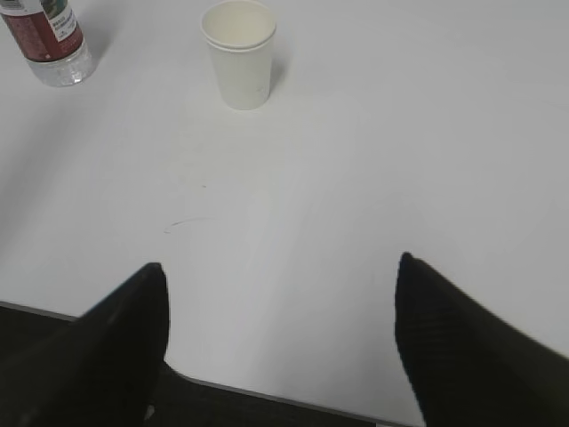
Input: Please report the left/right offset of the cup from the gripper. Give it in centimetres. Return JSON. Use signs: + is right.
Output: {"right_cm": -3.7}
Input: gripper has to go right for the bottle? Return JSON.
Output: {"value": false}
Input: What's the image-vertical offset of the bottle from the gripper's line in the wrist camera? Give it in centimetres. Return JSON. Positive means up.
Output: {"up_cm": 4.7}
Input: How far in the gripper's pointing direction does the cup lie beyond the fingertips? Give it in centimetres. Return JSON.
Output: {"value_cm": 37.0}
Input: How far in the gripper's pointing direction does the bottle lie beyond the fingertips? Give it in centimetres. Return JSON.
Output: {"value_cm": 36.7}
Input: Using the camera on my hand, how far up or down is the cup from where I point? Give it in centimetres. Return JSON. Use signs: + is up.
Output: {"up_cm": 4.7}
